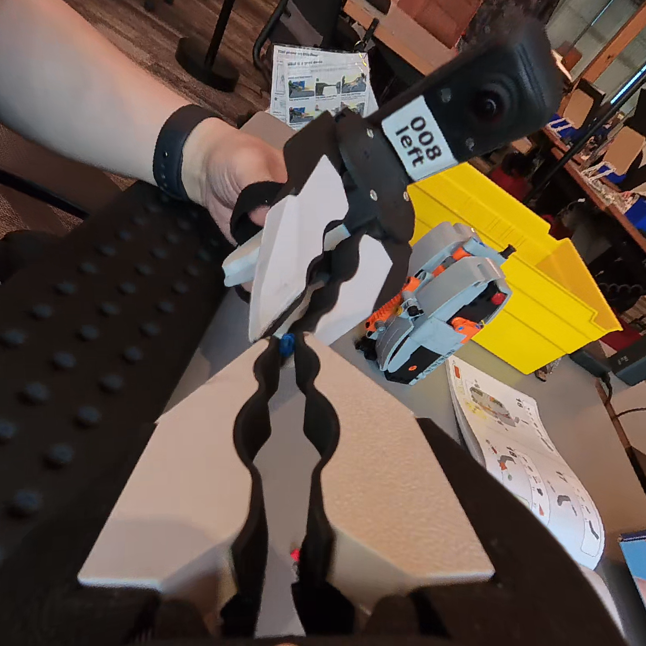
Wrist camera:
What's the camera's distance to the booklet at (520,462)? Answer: Measured from the camera, the booklet at (520,462) is 34.4 centimetres away.
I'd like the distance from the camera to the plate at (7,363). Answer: In camera coordinates, the plate at (7,363) has a depth of 17.4 centimetres.
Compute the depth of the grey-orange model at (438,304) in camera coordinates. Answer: Relative to the camera, the grey-orange model at (438,304) sits at a depth of 30.0 centimetres.
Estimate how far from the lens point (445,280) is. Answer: The camera sees point (445,280) at a depth of 30.2 centimetres.
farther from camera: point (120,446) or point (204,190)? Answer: Between point (120,446) and point (204,190), the greater distance from the camera belongs to point (204,190).
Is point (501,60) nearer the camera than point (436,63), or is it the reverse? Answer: In the comparison between point (501,60) and point (436,63), the closer to the camera is point (501,60).
